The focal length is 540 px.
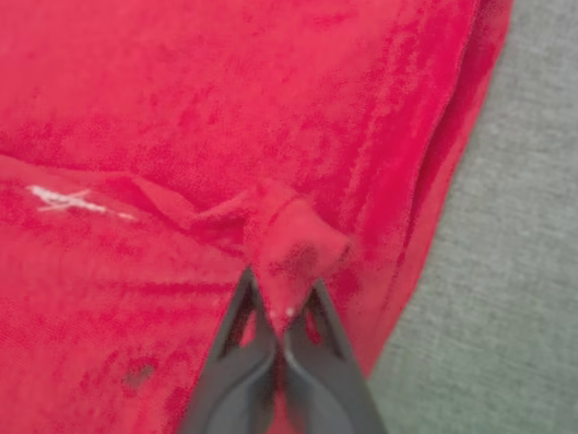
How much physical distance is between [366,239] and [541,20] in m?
0.07

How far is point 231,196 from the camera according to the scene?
0.416 feet

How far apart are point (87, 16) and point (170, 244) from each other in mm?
78

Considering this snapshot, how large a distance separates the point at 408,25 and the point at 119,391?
4.36 inches

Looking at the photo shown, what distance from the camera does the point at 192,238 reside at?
0.12 m

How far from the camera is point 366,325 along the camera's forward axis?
0.11 m

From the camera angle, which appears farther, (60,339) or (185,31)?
(185,31)

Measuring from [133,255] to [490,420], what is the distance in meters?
0.09

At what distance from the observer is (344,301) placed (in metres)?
0.12

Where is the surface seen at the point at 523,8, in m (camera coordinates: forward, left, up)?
(0.139, -0.059, 0.053)

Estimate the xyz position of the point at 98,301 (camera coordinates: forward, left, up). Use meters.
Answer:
(0.122, 0.045, -0.020)

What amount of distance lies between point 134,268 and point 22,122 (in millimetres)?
59

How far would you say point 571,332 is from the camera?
0.361 feet

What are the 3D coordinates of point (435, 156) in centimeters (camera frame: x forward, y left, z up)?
(12.3, -3.3, 1.4)

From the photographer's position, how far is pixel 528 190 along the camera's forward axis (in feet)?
0.40

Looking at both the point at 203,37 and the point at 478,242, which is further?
the point at 203,37

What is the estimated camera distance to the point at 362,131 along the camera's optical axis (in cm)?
12.8

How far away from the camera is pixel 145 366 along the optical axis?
11.7 centimetres

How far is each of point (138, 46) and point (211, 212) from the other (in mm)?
58

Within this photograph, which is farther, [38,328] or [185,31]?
[185,31]

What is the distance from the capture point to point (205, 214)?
0.403 ft
